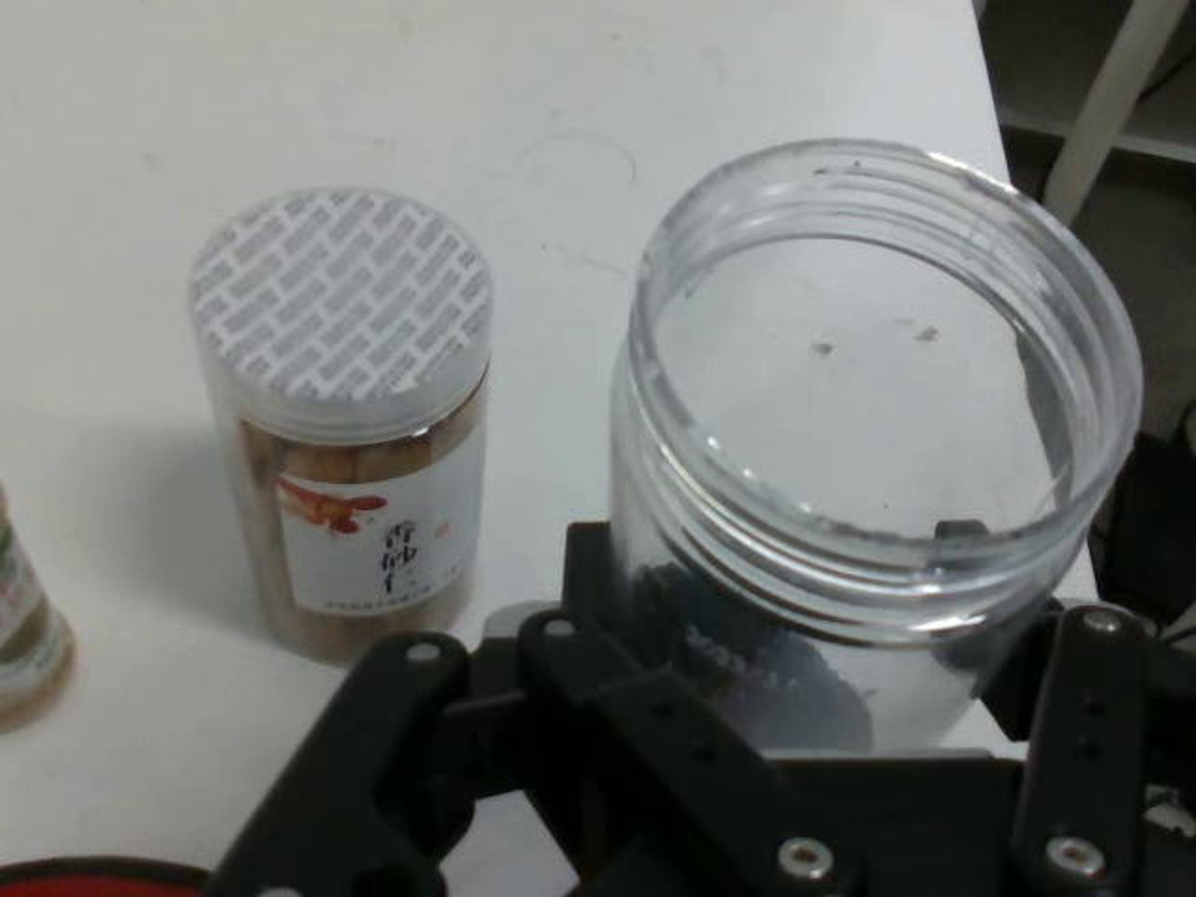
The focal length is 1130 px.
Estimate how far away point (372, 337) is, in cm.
23.7
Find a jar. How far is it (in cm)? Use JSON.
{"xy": [342, 303], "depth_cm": 24.2}
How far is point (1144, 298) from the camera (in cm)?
129.0
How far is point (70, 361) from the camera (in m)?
0.37
